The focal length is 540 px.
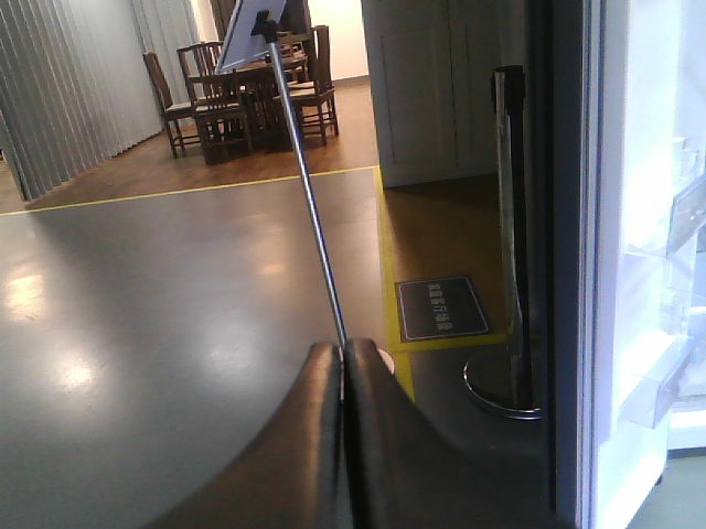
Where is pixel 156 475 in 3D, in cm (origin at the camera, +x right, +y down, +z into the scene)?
(-47.5, 60.7, 142.2)

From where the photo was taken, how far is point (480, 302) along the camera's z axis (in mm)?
1966

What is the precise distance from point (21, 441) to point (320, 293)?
1.119 m

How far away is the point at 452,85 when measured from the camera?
3345 mm

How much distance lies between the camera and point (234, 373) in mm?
1799

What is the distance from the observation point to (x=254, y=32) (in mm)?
1247

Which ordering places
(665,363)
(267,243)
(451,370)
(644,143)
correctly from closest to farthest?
(644,143)
(665,363)
(451,370)
(267,243)

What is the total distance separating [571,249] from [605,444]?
32.7cm

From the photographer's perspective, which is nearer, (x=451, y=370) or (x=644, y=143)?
(x=644, y=143)

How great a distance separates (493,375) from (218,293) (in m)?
1.288

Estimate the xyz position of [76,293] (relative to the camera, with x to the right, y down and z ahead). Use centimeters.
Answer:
(-126.8, 25.5, 264.9)

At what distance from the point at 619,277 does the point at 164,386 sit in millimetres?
1493

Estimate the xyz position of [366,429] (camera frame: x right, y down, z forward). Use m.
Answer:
(0.004, 0.028, 0.082)

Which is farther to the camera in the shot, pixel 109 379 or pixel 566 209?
pixel 109 379

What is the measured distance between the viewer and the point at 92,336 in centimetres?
220.5

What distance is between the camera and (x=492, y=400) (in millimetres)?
1450

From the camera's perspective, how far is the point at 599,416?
0.796m

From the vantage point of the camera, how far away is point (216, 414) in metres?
1.611

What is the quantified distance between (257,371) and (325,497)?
5.833ft

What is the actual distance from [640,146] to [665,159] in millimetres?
113

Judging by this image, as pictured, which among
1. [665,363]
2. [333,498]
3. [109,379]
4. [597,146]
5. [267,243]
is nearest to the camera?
[333,498]

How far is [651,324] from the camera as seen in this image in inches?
35.62

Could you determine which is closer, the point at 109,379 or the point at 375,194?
the point at 109,379
